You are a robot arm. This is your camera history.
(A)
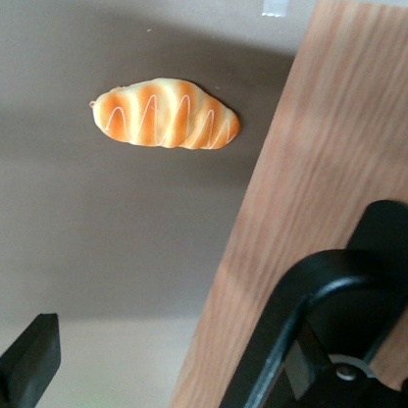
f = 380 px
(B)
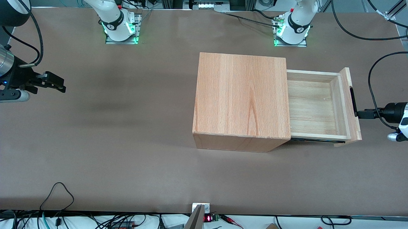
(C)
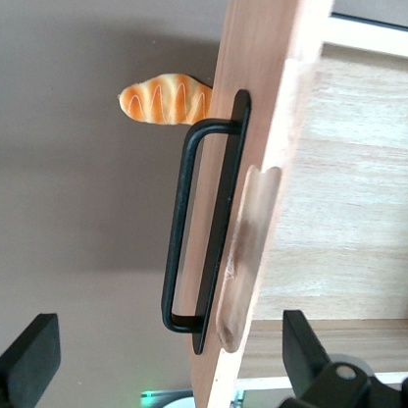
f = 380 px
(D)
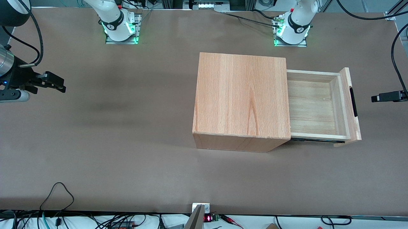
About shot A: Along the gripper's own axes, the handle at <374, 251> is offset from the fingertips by 7.2 centimeters right, 3.3 centimeters up and 3.0 centimeters back.
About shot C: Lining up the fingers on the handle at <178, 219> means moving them 0.0 centimeters right and 0.8 centimeters up.
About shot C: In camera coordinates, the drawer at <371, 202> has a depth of 34.7 centimeters.
